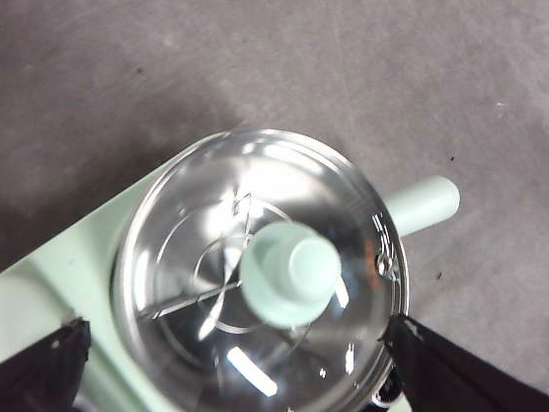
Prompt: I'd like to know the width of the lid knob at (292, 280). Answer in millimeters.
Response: 45 millimeters or so.

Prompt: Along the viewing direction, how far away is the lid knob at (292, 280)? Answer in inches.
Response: About 7.4 inches.

